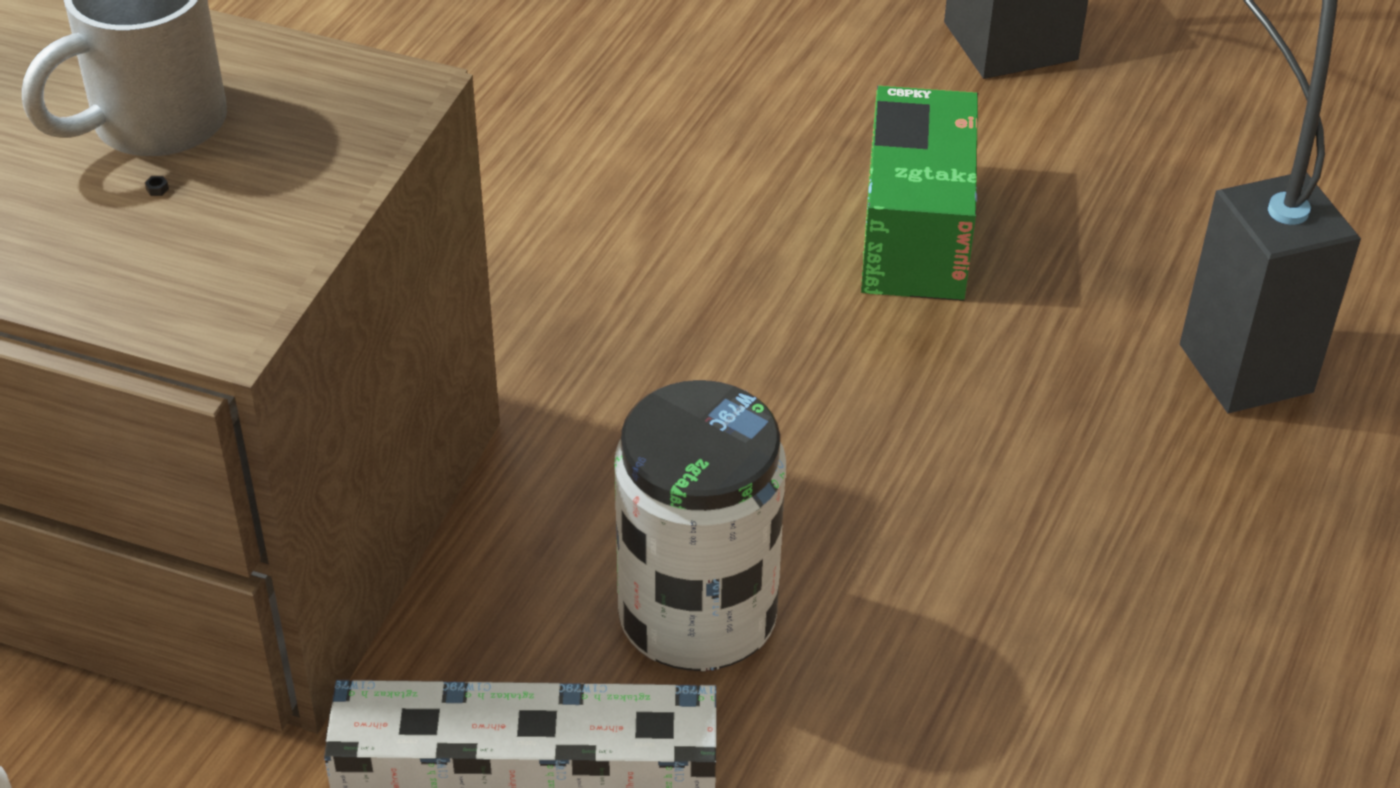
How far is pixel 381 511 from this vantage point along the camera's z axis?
114.3cm

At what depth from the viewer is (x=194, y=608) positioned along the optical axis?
1070mm

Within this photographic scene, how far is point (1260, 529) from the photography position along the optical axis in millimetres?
1244

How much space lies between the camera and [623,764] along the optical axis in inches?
42.77

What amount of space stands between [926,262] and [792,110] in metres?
0.209

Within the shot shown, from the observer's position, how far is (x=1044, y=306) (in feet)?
4.505

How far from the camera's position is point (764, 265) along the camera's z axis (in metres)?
1.397

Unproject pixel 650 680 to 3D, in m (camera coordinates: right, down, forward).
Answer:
(-0.027, 0.154, 1.163)

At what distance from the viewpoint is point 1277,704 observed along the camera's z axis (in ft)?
3.795

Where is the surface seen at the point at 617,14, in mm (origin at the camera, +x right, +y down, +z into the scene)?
(-61, -279, 1588)

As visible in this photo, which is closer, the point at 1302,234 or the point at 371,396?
the point at 371,396

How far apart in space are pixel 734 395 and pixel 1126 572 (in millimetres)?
268

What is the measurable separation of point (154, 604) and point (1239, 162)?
0.799 m

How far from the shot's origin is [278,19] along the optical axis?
157.8cm

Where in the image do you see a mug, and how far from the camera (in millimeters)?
[136, 75], 1027 millimeters

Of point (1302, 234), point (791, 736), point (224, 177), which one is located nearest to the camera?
point (224, 177)

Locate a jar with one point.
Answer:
[699, 524]

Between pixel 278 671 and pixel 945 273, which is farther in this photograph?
pixel 945 273

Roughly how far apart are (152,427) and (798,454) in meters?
0.432
